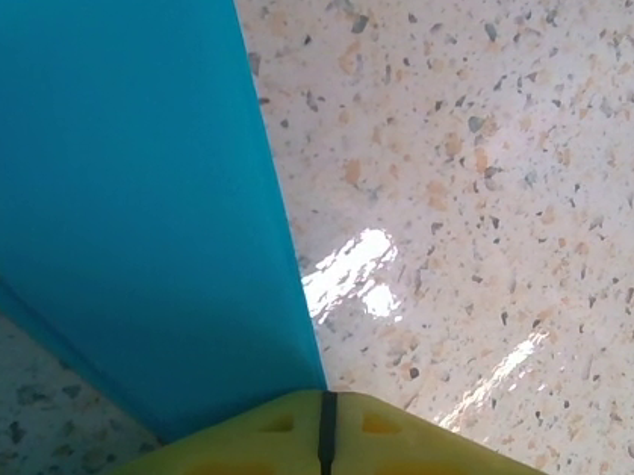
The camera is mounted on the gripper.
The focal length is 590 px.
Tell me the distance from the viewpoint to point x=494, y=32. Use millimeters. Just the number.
100
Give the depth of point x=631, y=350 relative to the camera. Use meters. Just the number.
0.134
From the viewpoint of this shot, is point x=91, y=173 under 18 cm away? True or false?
true
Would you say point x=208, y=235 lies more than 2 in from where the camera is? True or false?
true
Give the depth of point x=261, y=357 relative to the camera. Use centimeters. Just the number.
8.7
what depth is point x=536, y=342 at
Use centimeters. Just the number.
11.8
